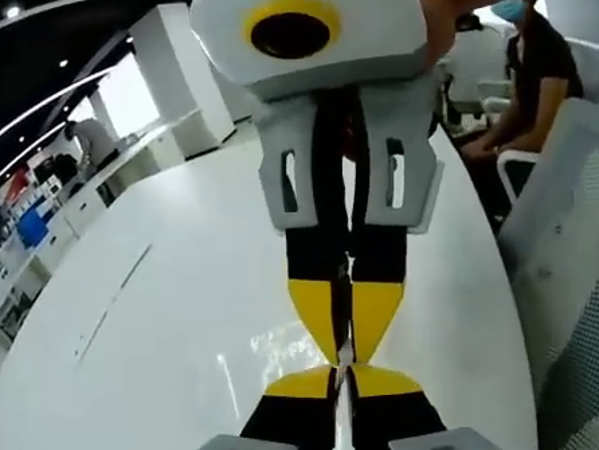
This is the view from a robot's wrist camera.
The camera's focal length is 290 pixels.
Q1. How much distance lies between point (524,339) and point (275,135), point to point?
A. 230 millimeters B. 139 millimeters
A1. A

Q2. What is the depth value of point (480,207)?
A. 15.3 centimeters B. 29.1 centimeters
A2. B

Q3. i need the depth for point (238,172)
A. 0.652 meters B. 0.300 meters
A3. A

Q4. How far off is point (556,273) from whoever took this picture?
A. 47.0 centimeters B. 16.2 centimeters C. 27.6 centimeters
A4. B

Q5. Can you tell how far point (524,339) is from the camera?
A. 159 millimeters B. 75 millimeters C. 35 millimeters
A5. A

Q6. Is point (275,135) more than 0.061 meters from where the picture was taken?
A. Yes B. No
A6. A

